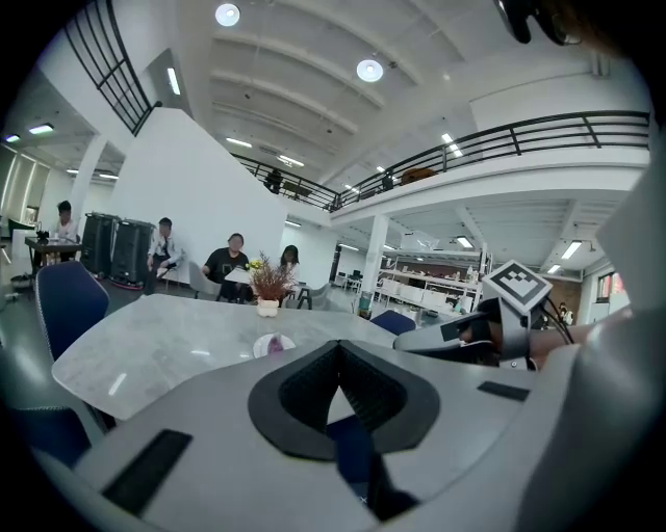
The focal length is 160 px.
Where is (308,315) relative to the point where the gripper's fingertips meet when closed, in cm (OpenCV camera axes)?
(-20.7, 31.8, 102.6)

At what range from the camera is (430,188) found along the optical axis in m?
3.163

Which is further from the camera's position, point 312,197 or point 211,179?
point 312,197

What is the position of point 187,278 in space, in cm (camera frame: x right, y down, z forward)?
(-337.8, 30.7, 283.7)

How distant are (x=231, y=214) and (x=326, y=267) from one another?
18.468ft

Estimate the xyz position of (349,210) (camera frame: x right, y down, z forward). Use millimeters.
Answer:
(534, -2141, 5886)

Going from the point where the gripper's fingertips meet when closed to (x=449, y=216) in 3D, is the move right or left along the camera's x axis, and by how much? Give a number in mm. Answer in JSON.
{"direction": "right", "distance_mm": 3631}

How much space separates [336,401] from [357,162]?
28.852 ft

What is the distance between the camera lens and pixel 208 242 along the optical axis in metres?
3.262

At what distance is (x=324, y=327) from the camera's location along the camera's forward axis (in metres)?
0.967

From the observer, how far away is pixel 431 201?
124.02 inches

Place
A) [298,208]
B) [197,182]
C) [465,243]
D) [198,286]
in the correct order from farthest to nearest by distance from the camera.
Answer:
[298,208]
[465,243]
[197,182]
[198,286]

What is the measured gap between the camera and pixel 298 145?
314.39 inches

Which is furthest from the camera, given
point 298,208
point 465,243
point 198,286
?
point 298,208

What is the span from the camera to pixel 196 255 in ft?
10.170

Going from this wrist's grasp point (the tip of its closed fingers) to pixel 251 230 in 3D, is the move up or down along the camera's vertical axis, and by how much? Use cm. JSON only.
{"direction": "up", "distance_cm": 100.1}

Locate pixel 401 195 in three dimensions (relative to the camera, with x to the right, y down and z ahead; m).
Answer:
(1.767, -1.881, 3.859)

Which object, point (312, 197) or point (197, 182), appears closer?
point (197, 182)

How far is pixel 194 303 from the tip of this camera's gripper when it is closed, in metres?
1.110

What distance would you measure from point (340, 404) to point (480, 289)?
3.147m

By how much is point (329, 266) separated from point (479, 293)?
7051mm

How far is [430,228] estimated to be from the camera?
562.6 cm

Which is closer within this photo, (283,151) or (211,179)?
(211,179)

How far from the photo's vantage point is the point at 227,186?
3445mm

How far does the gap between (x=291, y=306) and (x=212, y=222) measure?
3011 millimetres

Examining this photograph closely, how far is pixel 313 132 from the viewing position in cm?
698.1

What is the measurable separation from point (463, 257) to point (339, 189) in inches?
312.33
